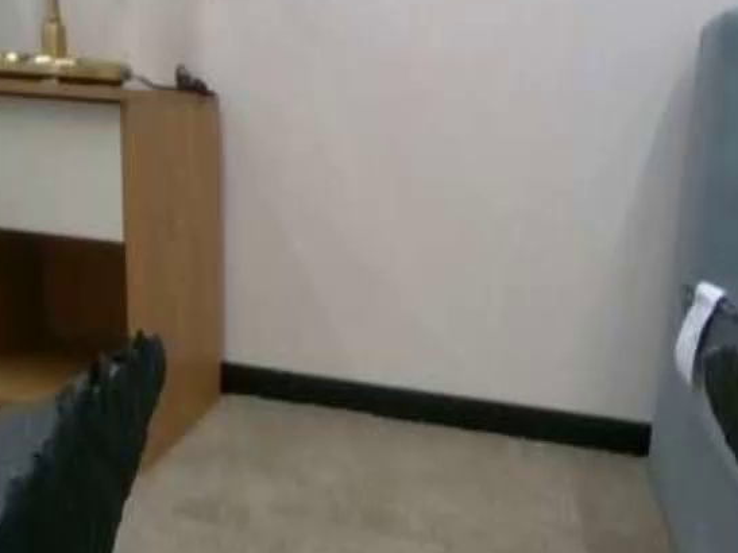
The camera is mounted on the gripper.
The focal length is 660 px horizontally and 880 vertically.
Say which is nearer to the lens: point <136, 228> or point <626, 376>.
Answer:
point <136, 228>
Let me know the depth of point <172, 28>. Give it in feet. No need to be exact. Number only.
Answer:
4
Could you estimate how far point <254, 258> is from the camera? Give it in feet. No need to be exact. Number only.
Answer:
4
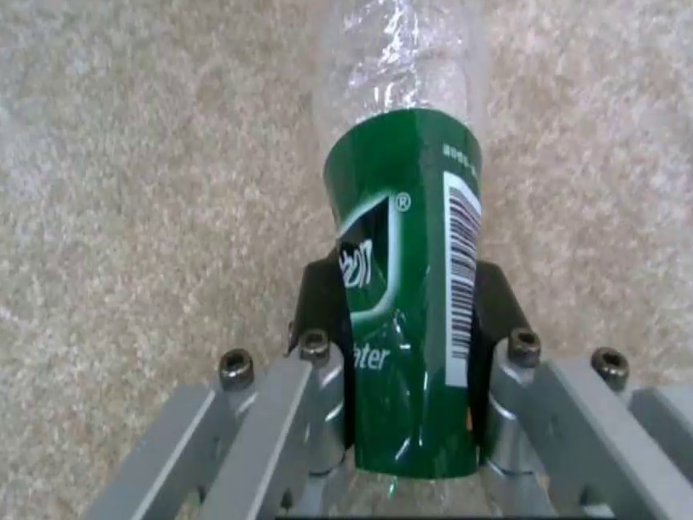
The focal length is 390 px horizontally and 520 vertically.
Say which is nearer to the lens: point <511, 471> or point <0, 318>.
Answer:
point <511, 471>
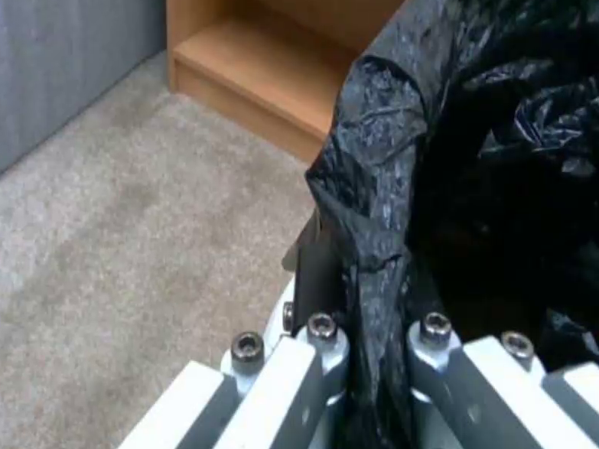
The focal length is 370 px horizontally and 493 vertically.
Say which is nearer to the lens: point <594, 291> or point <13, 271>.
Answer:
point <594, 291>
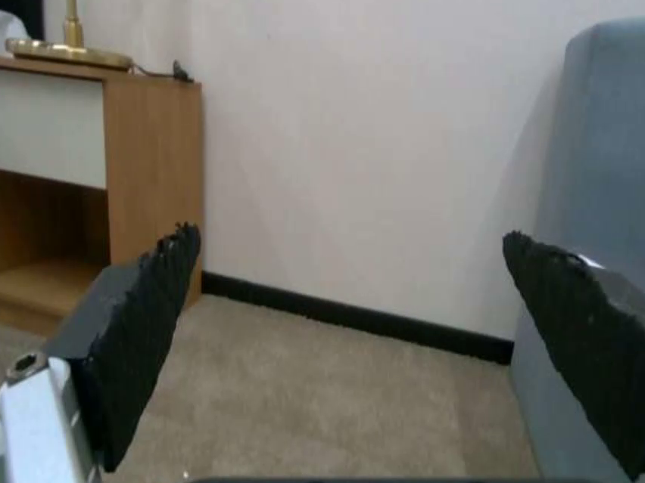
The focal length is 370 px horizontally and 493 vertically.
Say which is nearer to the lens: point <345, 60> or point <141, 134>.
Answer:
point <141, 134>
